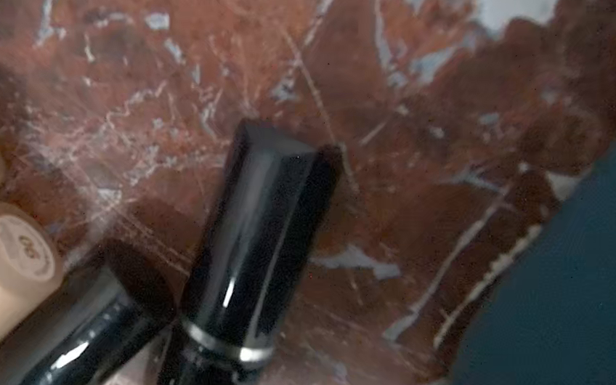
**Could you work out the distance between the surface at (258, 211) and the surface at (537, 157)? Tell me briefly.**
Approximately 2.3 inches.

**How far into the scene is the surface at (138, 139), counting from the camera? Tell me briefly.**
3.7 inches.

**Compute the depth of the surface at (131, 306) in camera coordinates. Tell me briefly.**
It's about 3.3 inches away.

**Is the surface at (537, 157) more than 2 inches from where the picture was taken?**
Yes.

